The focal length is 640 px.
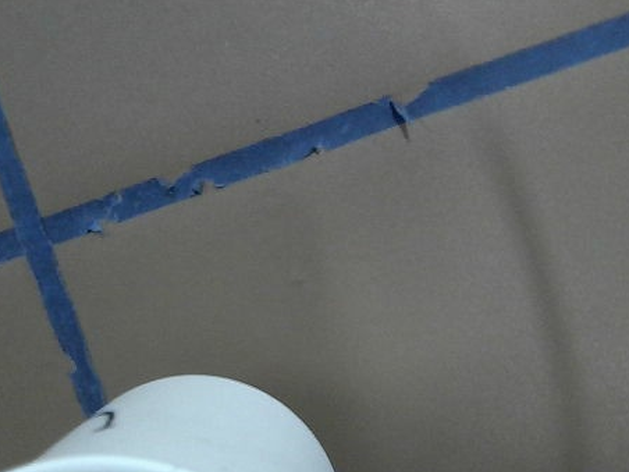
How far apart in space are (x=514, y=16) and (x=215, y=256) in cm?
11.8

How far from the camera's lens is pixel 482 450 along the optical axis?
0.684 ft

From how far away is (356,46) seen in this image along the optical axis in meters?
0.20

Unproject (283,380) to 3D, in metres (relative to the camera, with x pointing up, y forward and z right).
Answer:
(-0.047, 0.209, -0.010)

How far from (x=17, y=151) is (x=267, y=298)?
95 mm

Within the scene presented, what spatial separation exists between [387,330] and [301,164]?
60 mm

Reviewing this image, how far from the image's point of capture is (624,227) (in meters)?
0.20

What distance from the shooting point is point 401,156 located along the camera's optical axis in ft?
0.67

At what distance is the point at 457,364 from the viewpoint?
20.7 cm

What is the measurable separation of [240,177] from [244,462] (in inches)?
3.97

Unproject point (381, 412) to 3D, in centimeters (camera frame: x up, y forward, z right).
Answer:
(-5.8, 20.9, 2.2)

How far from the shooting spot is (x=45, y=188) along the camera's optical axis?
208 millimetres

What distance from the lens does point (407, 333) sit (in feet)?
0.68

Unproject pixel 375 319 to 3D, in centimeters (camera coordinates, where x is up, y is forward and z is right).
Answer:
(-2.7, 20.7, 1.9)

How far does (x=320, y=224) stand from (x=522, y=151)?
0.217 ft

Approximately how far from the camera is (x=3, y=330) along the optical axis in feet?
0.69

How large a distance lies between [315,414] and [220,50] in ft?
0.40

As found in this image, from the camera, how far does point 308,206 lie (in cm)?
20.6
